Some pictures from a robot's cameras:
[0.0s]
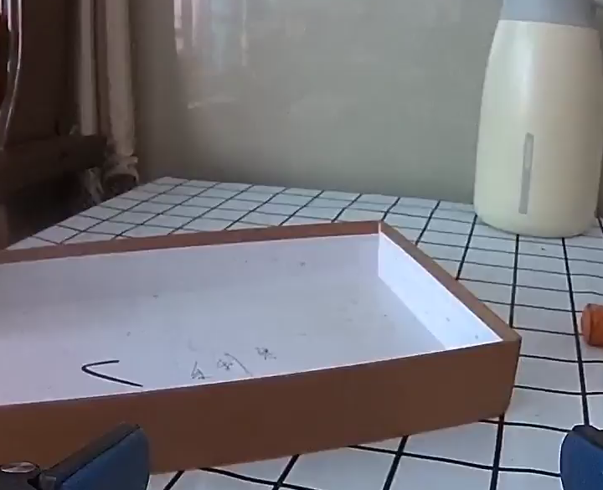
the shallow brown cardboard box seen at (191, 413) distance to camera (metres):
0.268
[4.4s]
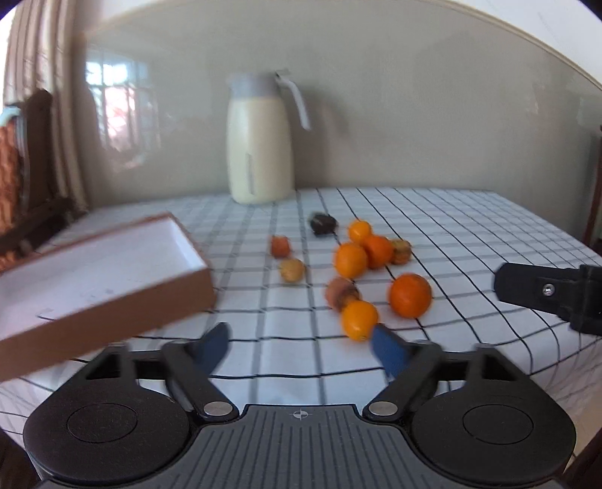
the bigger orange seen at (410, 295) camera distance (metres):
0.230
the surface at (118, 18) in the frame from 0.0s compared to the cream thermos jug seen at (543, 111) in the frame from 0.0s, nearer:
cream thermos jug seen at (543, 111) in the frame from 0.0s
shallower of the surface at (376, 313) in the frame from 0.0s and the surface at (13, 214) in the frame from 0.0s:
surface at (376, 313) in the frame from 0.0s
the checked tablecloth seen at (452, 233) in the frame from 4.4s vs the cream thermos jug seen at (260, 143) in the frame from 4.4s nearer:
checked tablecloth
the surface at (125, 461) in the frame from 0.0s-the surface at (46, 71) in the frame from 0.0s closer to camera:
surface at (125, 461) in the frame from 0.0s
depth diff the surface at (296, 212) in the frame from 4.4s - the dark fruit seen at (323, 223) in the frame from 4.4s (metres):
0.112
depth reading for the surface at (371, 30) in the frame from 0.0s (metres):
0.736
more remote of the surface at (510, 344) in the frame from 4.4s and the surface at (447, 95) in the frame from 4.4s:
surface at (447, 95) in the frame from 4.4s
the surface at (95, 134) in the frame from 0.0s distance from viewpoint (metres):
0.846
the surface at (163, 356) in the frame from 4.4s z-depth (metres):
0.083
